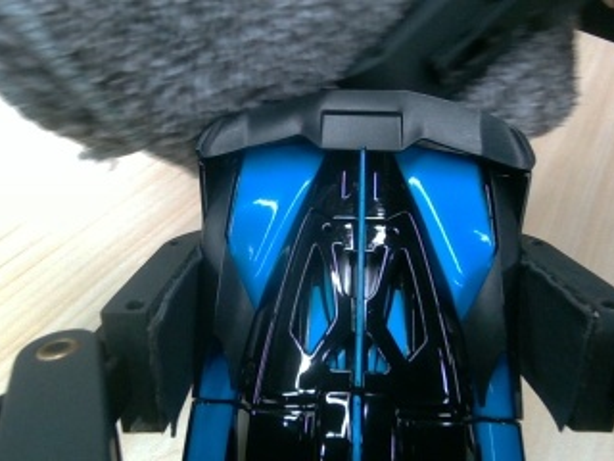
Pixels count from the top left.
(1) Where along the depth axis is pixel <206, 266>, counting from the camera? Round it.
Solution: ~8 cm
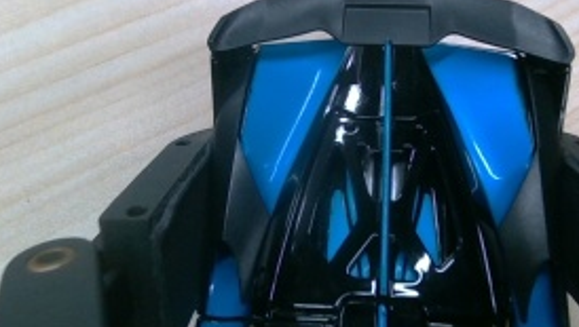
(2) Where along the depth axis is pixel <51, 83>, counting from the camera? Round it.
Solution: ~13 cm
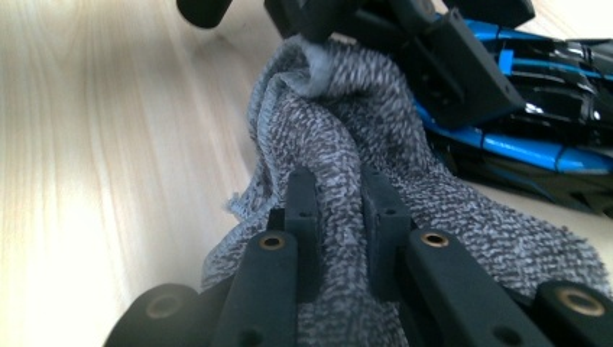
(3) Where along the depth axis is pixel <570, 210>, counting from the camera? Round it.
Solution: ~12 cm
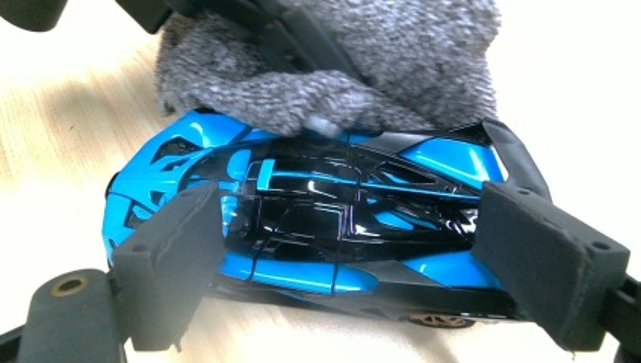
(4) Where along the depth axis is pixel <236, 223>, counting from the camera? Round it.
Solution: ~10 cm
